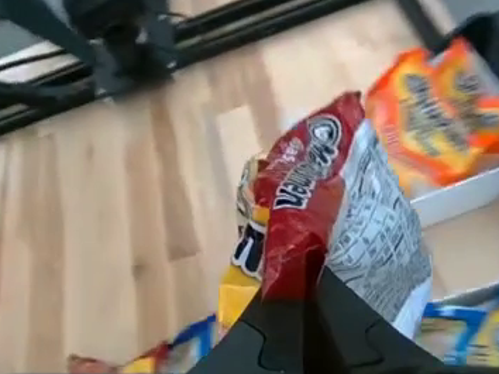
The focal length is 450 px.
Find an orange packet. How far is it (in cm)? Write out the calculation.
Pixel: (420, 130)
Edges: (389, 69), (450, 182)
Size in pixels = √((450 - 389)² + (182 - 69)²) = 128 px
Actual size ≈ 12.1 cm
Distance = focal length × actual size / size in pixels = 450 × 12.1 / 128 = 42.5 cm
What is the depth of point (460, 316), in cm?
33.8
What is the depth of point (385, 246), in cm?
13.0
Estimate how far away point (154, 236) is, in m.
0.53
